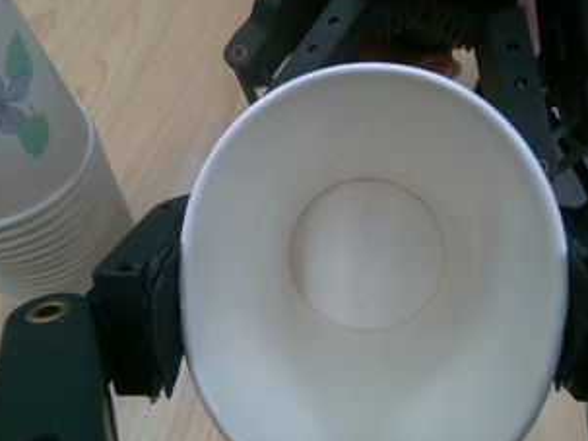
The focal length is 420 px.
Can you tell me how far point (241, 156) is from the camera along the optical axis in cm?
8.3

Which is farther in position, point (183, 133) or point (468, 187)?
point (183, 133)

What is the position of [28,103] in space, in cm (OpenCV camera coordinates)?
(-8.1, -3.6, 13.0)

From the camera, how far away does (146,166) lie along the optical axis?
0.277m

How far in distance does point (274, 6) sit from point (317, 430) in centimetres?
11.6

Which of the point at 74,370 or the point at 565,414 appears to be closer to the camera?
the point at 74,370

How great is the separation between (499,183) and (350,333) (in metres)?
0.061

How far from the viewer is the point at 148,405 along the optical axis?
0.672 ft

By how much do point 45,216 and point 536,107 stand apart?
0.536ft

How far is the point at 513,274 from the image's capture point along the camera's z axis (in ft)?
0.271

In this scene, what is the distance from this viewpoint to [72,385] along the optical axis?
0.173ft

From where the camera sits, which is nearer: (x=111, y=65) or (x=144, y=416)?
(x=144, y=416)

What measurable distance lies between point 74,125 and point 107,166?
33mm

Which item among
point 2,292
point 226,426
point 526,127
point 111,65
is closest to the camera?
point 226,426

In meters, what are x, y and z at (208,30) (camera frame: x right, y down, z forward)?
(-0.072, -0.160, 0.354)

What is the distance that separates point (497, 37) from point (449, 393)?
9.3 cm

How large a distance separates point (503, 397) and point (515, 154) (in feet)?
0.144

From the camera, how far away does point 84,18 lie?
1.136 feet

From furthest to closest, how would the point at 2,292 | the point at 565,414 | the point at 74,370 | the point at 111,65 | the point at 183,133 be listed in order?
the point at 111,65, the point at 183,133, the point at 565,414, the point at 2,292, the point at 74,370

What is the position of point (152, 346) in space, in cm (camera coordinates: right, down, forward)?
(-2.4, 2.1, 7.1)

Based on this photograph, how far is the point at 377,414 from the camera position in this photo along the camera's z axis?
0.087 metres

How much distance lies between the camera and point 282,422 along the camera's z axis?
0.082m

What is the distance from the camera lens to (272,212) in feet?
0.349
